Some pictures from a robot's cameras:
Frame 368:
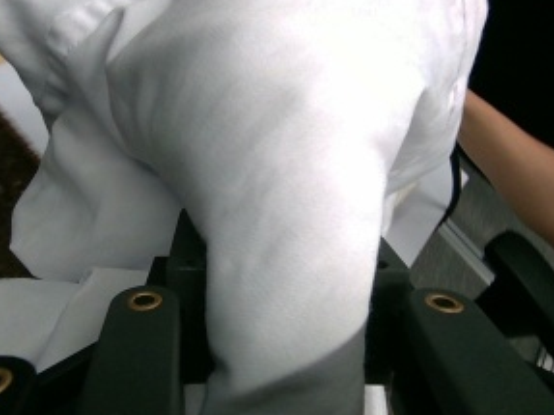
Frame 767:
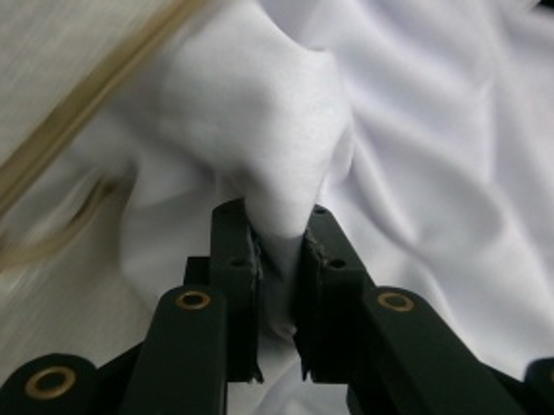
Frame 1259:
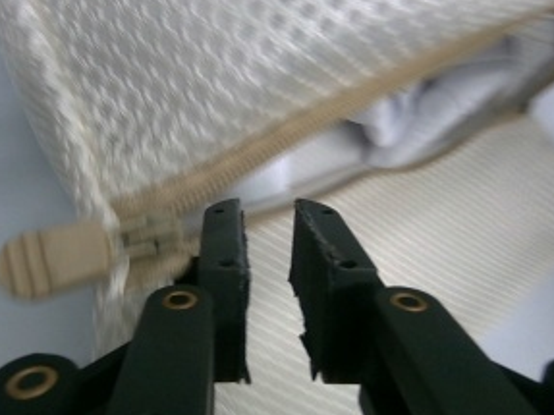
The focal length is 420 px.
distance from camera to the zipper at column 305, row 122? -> approx. 113 millimeters
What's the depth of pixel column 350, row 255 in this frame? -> approx. 82 millimeters
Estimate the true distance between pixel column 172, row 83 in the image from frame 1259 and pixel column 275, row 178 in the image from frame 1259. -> approx. 63 millimeters
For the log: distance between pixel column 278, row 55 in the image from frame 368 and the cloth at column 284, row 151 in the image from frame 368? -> approx. 20 millimeters
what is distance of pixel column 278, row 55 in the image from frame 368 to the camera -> approx. 82 millimeters
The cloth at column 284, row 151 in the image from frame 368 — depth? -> approx. 78 millimeters
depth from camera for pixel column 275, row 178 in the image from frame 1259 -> approx. 162 millimeters
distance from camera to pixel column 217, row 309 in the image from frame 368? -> approx. 76 millimeters
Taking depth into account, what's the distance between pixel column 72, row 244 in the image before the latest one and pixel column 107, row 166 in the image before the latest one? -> approx. 24 millimeters
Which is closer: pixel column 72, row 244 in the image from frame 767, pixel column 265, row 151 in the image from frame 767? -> pixel column 265, row 151 in the image from frame 767
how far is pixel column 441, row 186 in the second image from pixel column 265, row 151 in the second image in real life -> approx. 114 millimeters
